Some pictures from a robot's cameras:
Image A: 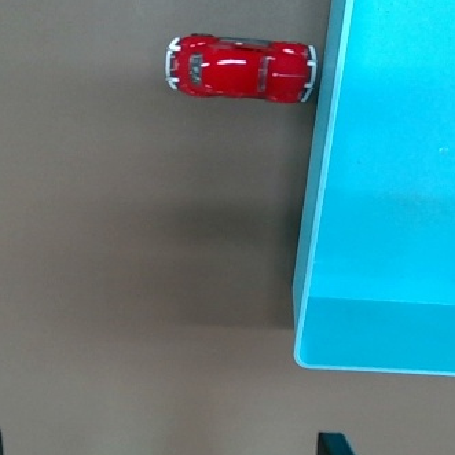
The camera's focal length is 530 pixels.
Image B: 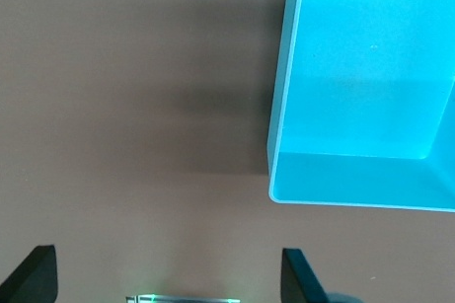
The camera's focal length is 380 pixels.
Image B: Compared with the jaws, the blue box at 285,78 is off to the right.
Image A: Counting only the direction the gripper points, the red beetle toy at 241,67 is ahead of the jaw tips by 25.2 centimeters.
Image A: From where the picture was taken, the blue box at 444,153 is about 45.0 centimeters away.
